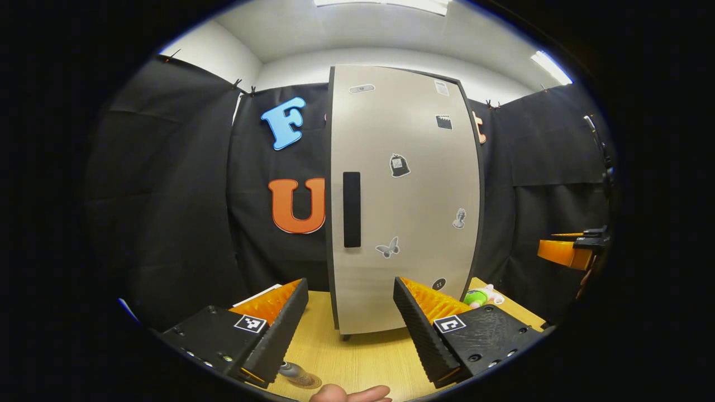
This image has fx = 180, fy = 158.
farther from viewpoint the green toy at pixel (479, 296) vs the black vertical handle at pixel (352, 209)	green toy
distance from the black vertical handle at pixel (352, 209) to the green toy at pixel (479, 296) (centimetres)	64.7
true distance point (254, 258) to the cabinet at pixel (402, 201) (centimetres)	88.3
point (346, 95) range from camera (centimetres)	30.7
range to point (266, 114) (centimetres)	83.0
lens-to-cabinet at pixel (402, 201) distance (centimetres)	33.4
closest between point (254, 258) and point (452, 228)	point (452, 228)
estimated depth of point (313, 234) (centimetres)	83.6
